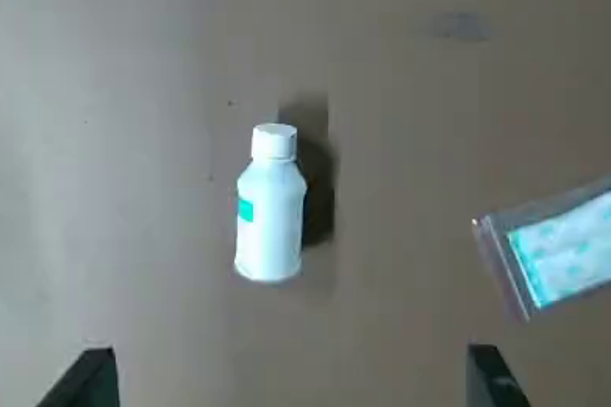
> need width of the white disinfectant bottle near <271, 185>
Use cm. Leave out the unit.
4.0
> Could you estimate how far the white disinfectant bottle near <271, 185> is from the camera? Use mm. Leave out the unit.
372
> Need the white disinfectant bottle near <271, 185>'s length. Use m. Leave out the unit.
0.100
